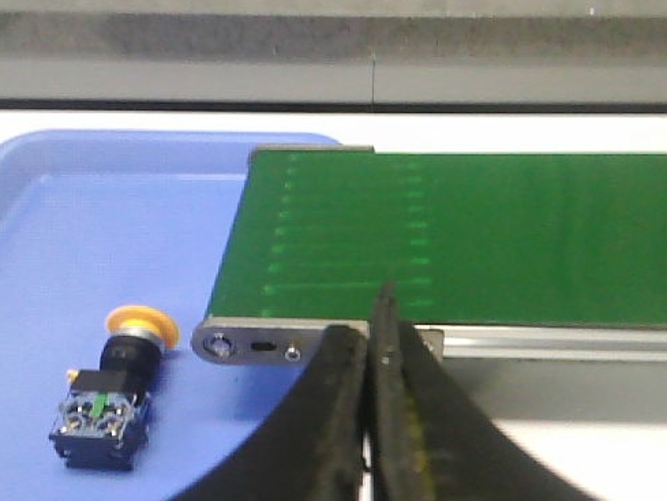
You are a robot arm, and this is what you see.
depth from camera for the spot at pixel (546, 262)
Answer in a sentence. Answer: It's roughly 0.334m from the lens.
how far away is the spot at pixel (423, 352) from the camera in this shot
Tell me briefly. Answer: Estimated at 0.100m.
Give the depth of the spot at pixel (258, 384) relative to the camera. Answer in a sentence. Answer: It's roughly 0.368m from the lens.
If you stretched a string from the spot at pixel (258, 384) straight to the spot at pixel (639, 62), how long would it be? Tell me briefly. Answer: Approximately 0.409m.
